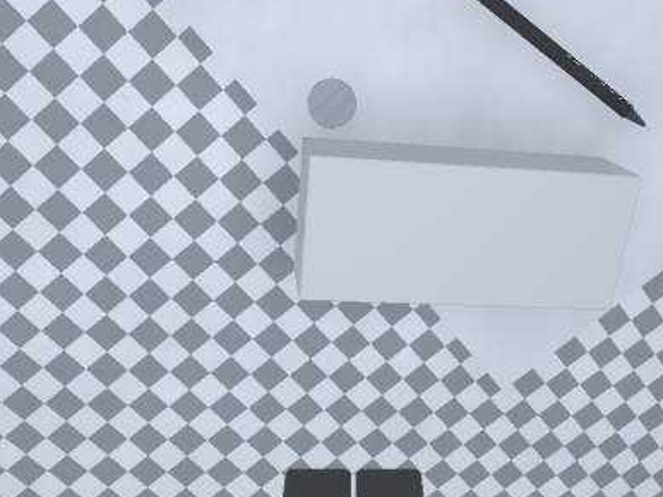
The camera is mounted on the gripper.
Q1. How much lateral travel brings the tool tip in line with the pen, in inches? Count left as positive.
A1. -3.7

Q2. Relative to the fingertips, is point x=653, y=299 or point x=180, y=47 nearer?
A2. point x=180, y=47

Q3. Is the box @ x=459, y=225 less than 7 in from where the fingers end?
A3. nope

